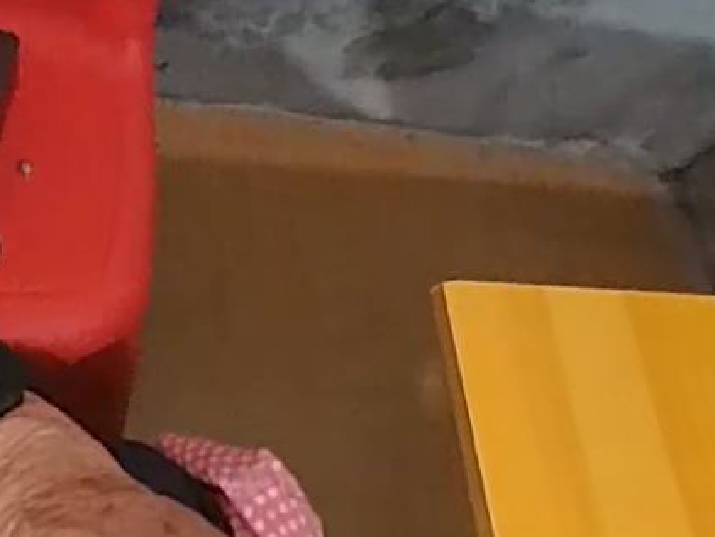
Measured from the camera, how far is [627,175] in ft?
4.284

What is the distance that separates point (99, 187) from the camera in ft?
2.375

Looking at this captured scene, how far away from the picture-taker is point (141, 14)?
722 millimetres

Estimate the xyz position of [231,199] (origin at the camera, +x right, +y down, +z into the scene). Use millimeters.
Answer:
(-144, -79, 1150)

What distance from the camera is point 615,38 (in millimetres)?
1109

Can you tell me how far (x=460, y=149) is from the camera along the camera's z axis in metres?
1.239

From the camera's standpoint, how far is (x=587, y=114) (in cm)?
123.1

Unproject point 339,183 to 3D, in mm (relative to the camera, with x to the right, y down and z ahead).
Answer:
(-22, -100, 1187)

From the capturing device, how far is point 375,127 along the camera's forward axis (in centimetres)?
121.0

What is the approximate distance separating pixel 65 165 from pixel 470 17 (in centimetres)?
50.9

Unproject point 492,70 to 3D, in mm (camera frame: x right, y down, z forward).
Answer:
(145, -220, 1140)

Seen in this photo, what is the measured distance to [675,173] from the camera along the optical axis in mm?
1331

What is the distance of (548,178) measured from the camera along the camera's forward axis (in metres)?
1.268
